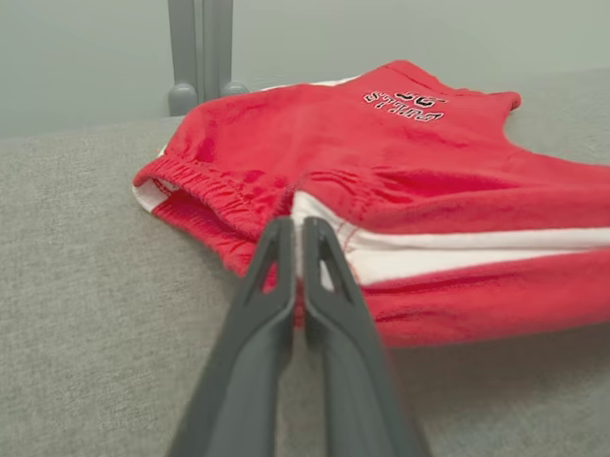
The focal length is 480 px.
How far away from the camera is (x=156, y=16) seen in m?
0.567

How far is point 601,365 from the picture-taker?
216mm

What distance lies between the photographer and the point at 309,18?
0.644 meters

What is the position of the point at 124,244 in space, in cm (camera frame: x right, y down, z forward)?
(-9.0, 0.7, 23.4)

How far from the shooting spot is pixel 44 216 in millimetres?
244

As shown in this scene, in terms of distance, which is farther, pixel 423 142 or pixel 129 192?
pixel 423 142

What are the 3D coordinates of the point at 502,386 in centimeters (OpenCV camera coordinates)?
(8.2, 6.5, 20.2)

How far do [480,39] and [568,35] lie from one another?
223 millimetres

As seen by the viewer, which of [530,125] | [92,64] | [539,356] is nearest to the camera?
[539,356]

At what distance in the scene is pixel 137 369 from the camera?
0.611ft

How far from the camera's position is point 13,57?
20.71 inches

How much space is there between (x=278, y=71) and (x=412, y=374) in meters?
0.564

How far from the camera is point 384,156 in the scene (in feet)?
0.987

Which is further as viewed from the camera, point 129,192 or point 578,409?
point 129,192

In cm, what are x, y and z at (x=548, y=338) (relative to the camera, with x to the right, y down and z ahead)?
(11.1, 5.0, 22.2)

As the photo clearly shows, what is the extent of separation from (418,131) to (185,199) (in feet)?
0.571

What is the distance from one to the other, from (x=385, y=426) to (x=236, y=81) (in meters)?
0.650

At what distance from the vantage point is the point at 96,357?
18.8 cm

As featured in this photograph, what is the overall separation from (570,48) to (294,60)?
0.590 meters

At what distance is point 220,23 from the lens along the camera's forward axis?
597 millimetres

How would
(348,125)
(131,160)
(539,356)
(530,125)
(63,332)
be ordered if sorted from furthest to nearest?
(530,125) > (348,125) > (131,160) > (539,356) > (63,332)

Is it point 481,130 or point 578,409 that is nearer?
point 578,409

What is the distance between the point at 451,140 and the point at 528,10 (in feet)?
2.086
